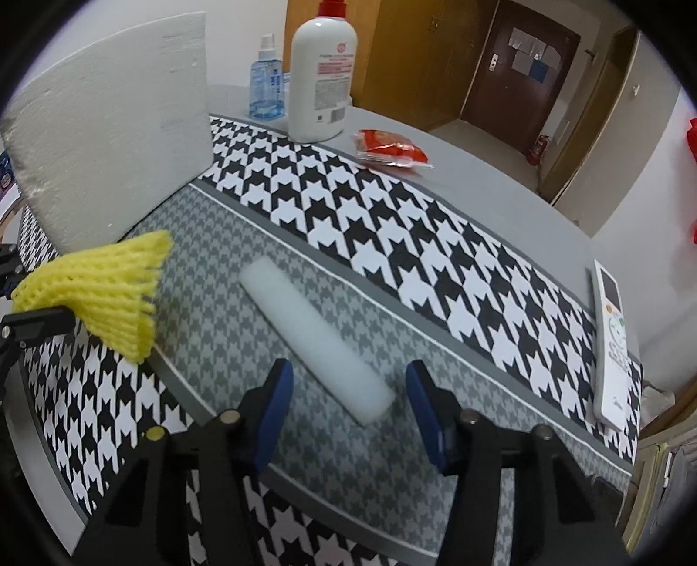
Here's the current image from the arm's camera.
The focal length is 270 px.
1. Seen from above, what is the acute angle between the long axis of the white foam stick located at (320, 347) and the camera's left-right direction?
around 47°
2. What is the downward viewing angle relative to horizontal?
around 54°
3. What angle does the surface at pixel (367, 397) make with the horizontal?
around 11°
